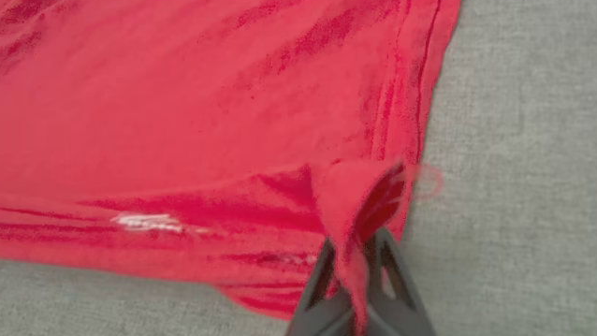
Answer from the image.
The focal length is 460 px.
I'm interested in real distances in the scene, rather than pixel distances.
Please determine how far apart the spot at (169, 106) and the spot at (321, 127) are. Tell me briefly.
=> About 2.9 inches.
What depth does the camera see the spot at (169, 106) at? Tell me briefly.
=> Somewhere near 8.4 inches.
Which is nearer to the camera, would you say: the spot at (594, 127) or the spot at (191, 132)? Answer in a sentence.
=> The closer one is the spot at (594, 127).
